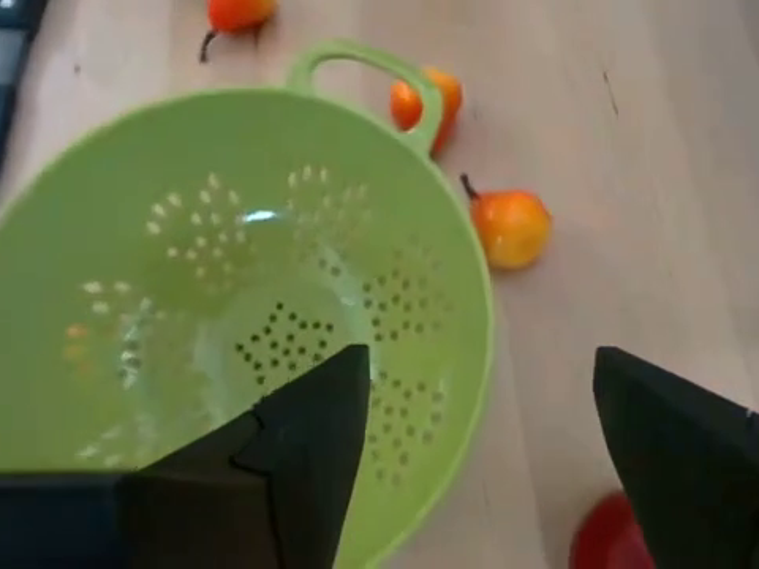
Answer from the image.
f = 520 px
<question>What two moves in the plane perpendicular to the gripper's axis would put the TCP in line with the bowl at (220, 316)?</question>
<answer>Left: 9.6 centimeters and down: 2.8 centimeters</answer>
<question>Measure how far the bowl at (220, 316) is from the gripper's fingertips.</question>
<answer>Approximately 13.3 centimeters</answer>
